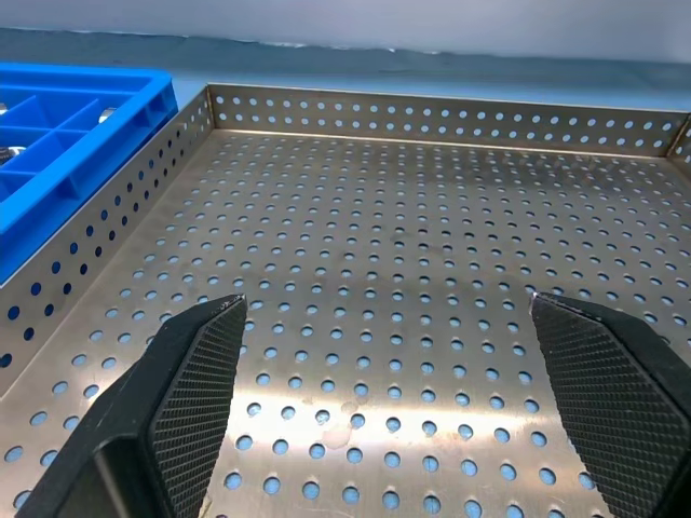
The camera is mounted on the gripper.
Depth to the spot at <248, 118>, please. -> 45.9 cm
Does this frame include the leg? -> no
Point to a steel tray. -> <431, 120>
